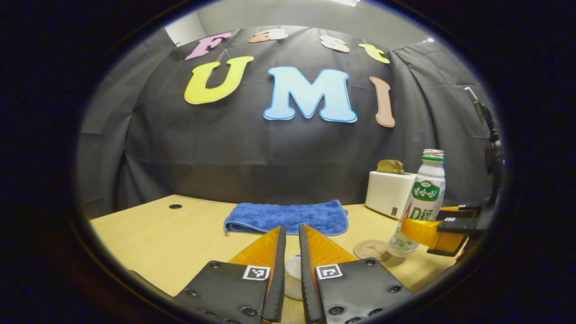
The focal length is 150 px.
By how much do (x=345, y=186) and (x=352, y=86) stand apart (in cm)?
57.1

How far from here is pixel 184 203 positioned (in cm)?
50.1

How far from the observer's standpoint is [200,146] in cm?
55.2

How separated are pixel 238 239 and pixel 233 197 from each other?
0.301 m

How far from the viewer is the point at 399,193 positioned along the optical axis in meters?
0.382

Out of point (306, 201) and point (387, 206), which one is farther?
point (306, 201)

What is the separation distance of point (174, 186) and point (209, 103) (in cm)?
50.6

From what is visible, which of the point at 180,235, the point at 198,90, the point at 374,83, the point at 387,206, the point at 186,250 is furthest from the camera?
the point at 374,83

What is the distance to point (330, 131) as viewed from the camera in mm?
586

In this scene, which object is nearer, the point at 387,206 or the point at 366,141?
the point at 387,206

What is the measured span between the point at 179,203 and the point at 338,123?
0.820 meters

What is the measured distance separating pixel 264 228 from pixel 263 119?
46.7 cm

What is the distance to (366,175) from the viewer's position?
0.598 m

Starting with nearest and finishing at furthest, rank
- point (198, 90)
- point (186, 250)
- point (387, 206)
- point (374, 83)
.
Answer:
1. point (186, 250)
2. point (387, 206)
3. point (198, 90)
4. point (374, 83)

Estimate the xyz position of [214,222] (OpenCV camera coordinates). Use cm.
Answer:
(-24.6, 20.6, 38.2)

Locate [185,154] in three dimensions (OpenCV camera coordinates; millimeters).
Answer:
(-493, -60, 543)

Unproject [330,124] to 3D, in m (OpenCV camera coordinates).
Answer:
(0.165, -0.200, 0.587)

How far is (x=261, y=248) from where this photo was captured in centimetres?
9.4

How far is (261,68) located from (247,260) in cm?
82.3

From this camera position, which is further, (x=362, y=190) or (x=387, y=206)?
(x=362, y=190)

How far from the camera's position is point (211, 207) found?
51.6 cm

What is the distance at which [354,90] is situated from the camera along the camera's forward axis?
60.0 centimetres

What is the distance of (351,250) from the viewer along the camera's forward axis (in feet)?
0.840
